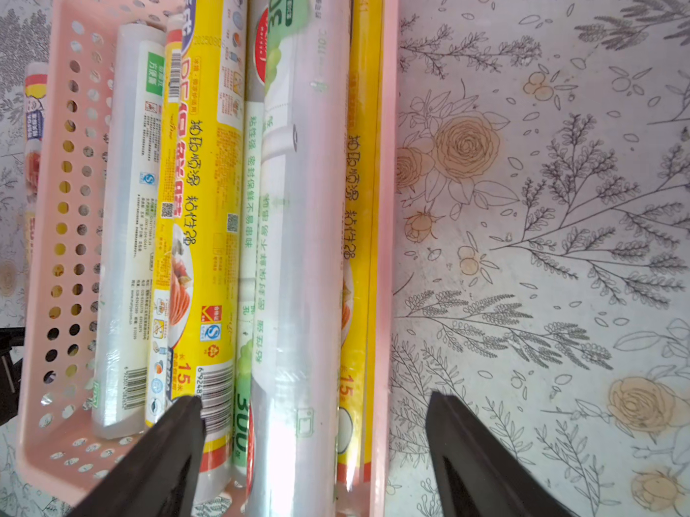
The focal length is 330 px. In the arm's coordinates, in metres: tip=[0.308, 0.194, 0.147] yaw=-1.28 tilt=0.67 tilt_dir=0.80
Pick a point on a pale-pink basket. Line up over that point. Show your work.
Pale-pink basket: pixel (40, 226)
Spot straight below the gripper: (374, 349)
Error right in the picture ≈ -0.252 m
Error up in the picture ≈ 0.068 m
Picture right, in the arm's axes = (cos(yaw), sin(yaw)) = (cos(-1.28), sin(-1.28)) = (0.287, -0.958)
Picture up, in the arm's axes = (-sin(yaw), cos(yaw)) = (0.958, 0.287)
Move = error right * picture right + error up * picture up = -0.252 * (0.287, -0.958) + 0.068 * (0.958, 0.287) = (-0.007, 0.261) m
Target = tip + move = (0.308, 0.194) + (-0.007, 0.261) = (0.301, 0.455) m
Distance to move = sqrt((-0.007)^2 + 0.261^2) = 0.261 m
Lined up to begin with (within 0.02 m)? 0.261 >= 0.02, so no
